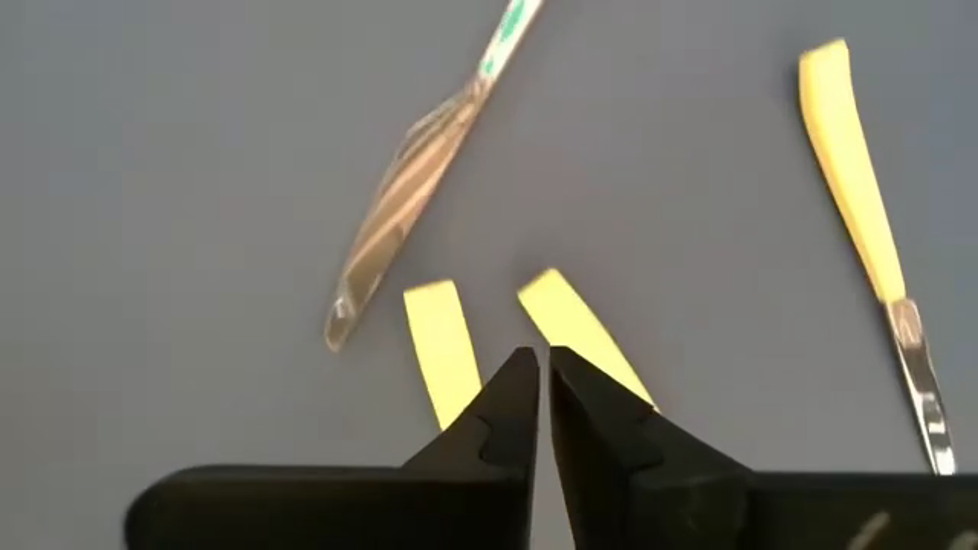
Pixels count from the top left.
> Am I to the right of the yellow-handled knife seen at column 830, row 113, meaning I should slide left? Answer in JSON.
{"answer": false}
> Along the gripper frame's vertical axis, how far is the yellow-handled knife seen at column 830, row 113 from where the gripper points? I need it in cm. A rough figure will do. Answer in JSON. Use signs: + is up.
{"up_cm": 5}
> Estimate the distance from the camera to the yellow-handled knife seen at column 830, row 113. I need it in cm. A rough figure will do. Answer in JSON.
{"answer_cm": 20}
